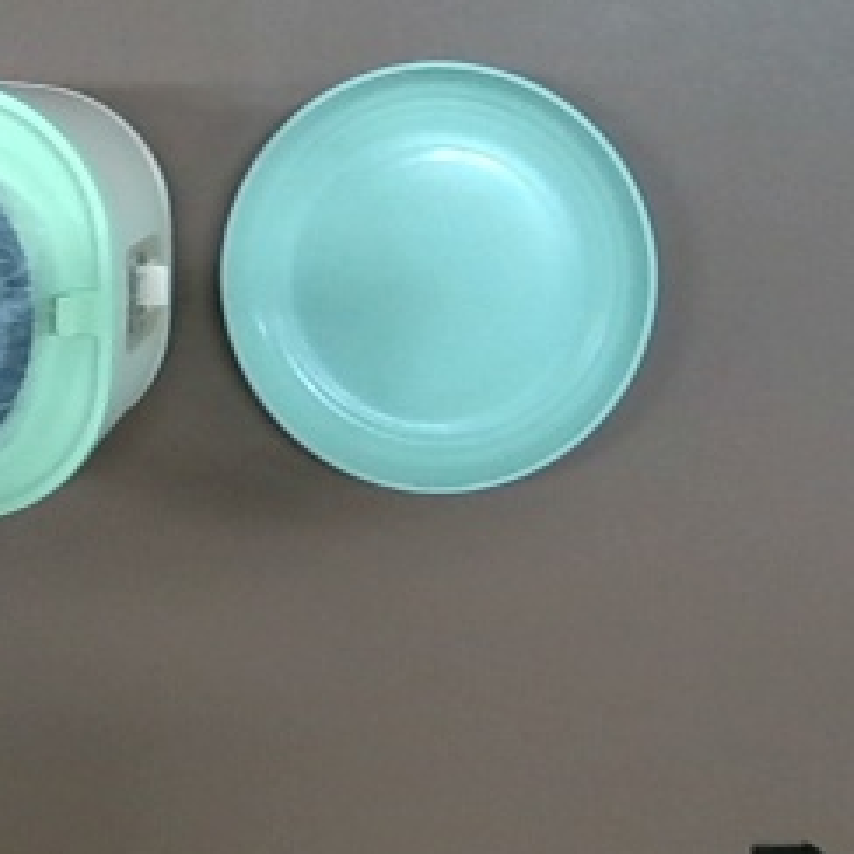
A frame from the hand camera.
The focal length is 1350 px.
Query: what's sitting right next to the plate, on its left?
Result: a whitish container with a mint-green top is next to the plate.
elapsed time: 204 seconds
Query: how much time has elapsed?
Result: 204 seconds
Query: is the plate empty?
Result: yes, it's empty
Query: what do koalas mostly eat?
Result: koalas mostly eat eucalyptus leaves.
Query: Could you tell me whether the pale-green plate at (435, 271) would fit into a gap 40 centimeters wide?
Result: yes
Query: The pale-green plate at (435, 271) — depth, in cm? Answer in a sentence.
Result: The depth is 63.1 centimeters.
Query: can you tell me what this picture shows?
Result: it's a top-down view of a teal plate on a grey-brown surface, with part of a white and mint-green container at the left edge.
